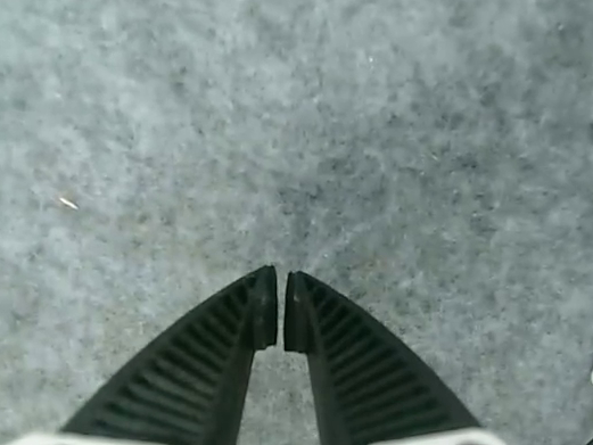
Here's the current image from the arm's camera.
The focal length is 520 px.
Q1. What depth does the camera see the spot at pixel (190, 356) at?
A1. about 9.7cm

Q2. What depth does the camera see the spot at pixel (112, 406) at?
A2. about 8.5cm

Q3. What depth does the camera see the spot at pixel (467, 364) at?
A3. about 15.0cm

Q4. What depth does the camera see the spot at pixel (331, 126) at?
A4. about 12.9cm

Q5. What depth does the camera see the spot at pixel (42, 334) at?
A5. about 14.3cm

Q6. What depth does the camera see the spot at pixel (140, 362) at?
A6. about 9.5cm

